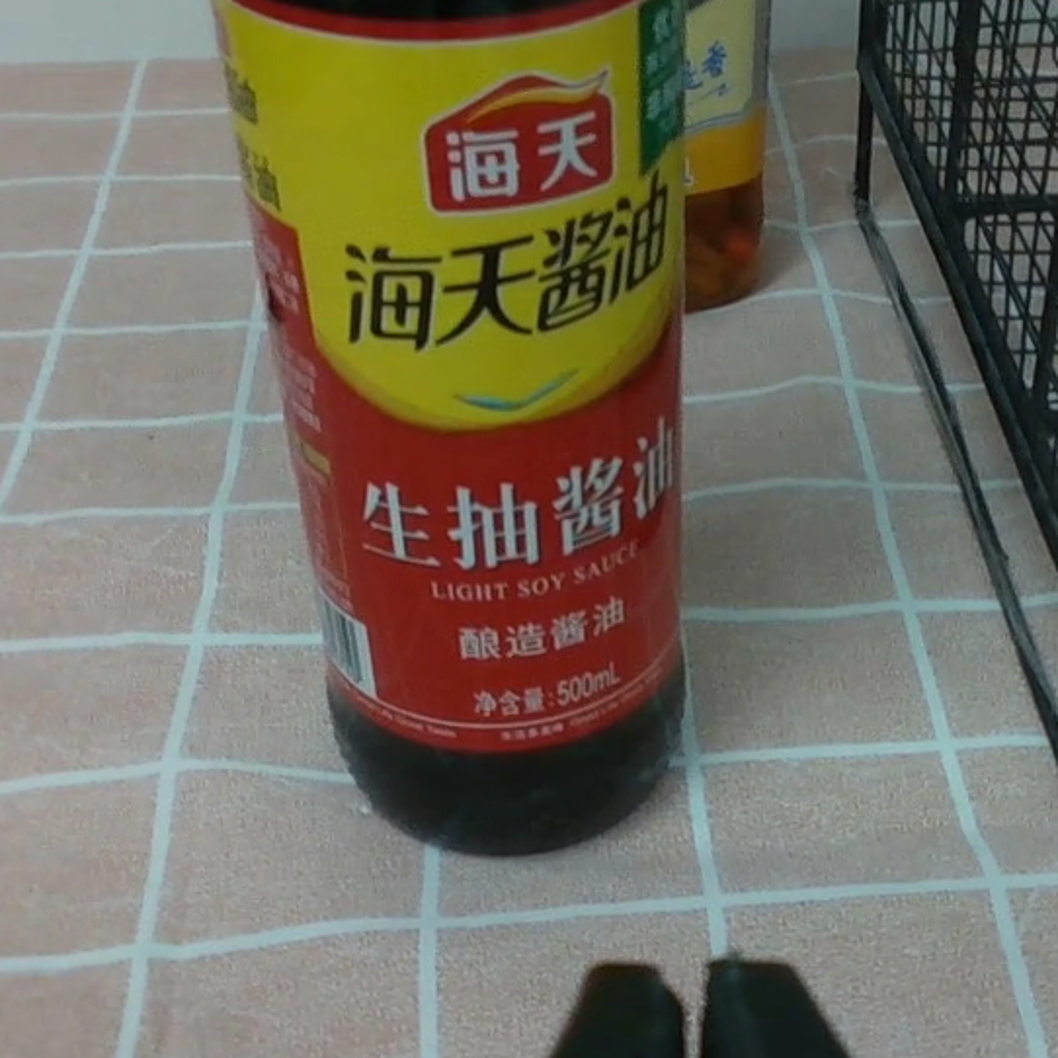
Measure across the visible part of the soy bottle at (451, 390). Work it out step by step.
True span: about 5.6 cm
Edge pixels: (281, 392), (679, 388)
Apparent span = sqrt((679 - 281)^2 + (392 - 388)^2) = 398 px
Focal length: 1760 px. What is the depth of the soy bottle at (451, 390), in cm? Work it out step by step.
Depth = focal length * true span / apparent span = 1760 * 5.6 / 398 = 24.8 cm
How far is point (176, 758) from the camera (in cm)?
33.0
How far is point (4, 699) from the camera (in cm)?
34.2
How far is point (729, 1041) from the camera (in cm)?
10.1
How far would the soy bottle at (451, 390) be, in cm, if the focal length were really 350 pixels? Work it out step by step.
Depth = focal length * true span / apparent span = 350 * 5.6 / 398 = 4.9 cm
